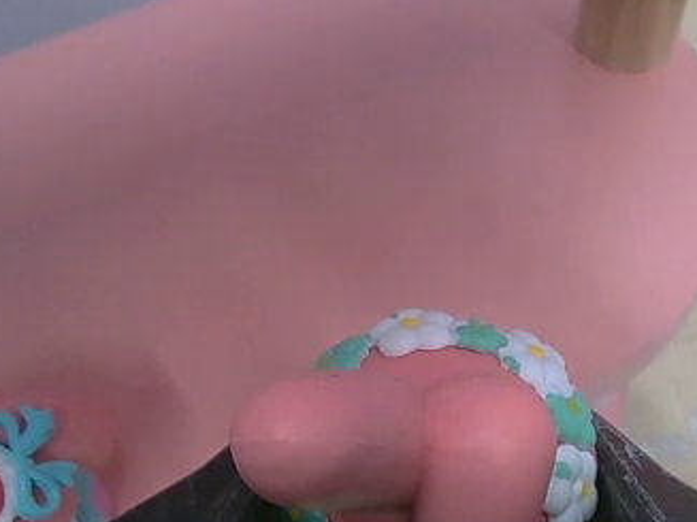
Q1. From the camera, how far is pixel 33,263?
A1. 22.7 cm

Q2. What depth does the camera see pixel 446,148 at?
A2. 23.7 cm

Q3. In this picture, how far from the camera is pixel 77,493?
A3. 15.5 cm

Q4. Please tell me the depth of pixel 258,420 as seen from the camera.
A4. 8.9 cm

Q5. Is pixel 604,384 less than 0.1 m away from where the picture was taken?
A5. no

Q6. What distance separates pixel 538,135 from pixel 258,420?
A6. 16.9 cm

